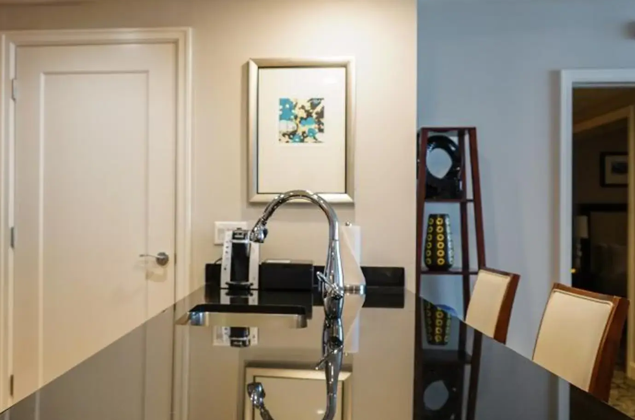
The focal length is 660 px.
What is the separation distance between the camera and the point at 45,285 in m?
3.06

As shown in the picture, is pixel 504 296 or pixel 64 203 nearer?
pixel 504 296

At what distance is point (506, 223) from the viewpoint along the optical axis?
371 centimetres

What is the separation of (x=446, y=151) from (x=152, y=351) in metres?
2.69

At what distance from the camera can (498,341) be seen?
1672 mm

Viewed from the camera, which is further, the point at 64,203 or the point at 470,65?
the point at 470,65

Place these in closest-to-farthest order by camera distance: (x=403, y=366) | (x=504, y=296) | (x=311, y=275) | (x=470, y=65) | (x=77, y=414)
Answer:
1. (x=77, y=414)
2. (x=403, y=366)
3. (x=504, y=296)
4. (x=311, y=275)
5. (x=470, y=65)

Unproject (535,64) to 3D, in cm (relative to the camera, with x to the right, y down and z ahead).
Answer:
(116, -76, 380)

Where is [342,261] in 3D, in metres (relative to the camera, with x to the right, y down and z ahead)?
(0.10, 0.22, 2.76)

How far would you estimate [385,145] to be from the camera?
3088 mm

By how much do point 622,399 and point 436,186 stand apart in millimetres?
1999

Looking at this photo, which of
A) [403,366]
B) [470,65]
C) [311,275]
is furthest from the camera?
[470,65]

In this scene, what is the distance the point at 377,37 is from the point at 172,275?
4.74 feet

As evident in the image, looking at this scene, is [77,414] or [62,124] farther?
[62,124]

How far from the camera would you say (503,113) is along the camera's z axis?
3.77m

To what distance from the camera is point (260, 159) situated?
121 inches

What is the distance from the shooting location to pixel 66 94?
3123 millimetres

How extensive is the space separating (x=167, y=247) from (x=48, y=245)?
23.4 inches

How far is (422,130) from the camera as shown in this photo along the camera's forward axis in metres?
3.51

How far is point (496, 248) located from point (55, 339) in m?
2.37

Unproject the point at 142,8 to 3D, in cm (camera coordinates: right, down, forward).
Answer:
(-84, -94, 314)

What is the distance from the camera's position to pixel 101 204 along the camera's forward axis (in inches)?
122

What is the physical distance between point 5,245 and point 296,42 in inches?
66.4
